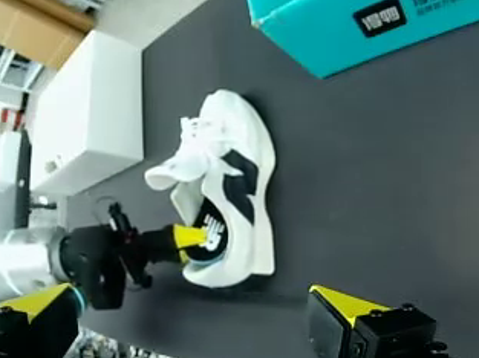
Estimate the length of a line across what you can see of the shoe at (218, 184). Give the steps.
Physical size ≈ 23.4 cm
Edges: (192, 119), (254, 274)
Size in pixels = √((254 − 192)² + (274 − 119)²) = 167 px
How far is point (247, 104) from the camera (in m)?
0.467
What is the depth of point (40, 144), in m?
0.858
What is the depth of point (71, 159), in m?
0.646
